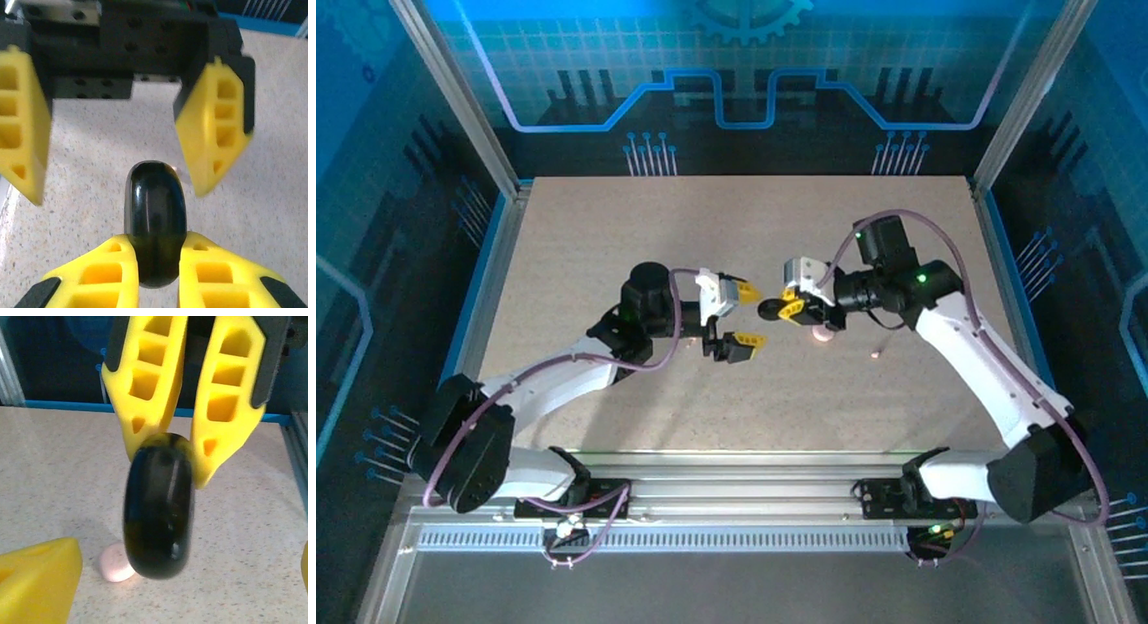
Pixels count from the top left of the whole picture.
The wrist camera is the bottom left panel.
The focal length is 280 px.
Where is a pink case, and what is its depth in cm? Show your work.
Position in the image: (117, 562)
Opposite edges: (107, 547), (121, 581)
Apparent size = √((121 − 107)² + (581 − 547)²) = 37 px
Real size ≈ 4.4 cm
Distance from the camera = focal length × real size / apparent size = 280 × 4.4 / 37 = 33.3 cm
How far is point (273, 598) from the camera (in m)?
0.311
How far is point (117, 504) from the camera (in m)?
0.430
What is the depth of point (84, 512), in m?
0.416
